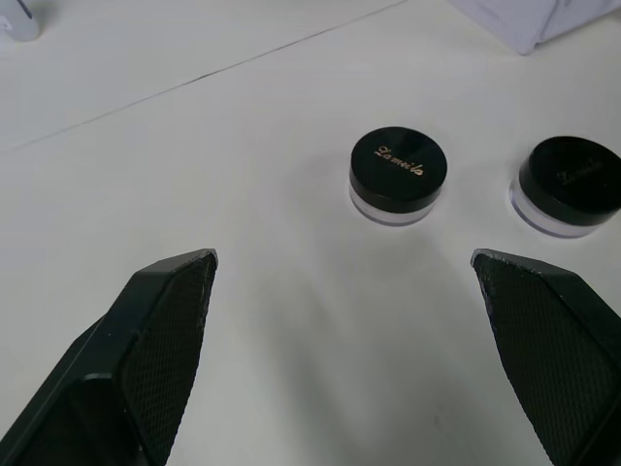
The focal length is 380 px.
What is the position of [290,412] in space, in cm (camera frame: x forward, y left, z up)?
(16.5, 0.9, -8.0)

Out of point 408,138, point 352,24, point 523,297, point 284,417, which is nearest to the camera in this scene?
point 523,297

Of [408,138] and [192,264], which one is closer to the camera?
[192,264]

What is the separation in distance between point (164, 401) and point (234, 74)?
11.25 inches

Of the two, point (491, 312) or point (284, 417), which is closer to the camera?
point (491, 312)

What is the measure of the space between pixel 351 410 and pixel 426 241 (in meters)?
0.097

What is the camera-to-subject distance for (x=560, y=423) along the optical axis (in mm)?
67

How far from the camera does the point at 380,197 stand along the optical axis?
0.648 feet

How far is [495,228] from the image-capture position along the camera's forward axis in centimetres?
21.1

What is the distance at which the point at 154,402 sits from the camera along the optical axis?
6.4 cm

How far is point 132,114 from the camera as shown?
11.58 inches

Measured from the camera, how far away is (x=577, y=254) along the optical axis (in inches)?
7.85

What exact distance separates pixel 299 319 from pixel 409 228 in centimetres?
8.1

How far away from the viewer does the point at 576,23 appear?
0.925 feet

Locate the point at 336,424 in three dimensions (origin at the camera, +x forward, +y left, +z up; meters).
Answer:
(0.162, -0.011, -0.084)

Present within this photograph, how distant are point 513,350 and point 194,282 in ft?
0.237

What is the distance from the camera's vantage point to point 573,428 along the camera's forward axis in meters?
0.064

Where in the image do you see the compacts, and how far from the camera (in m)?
(398, 175), 0.202 m
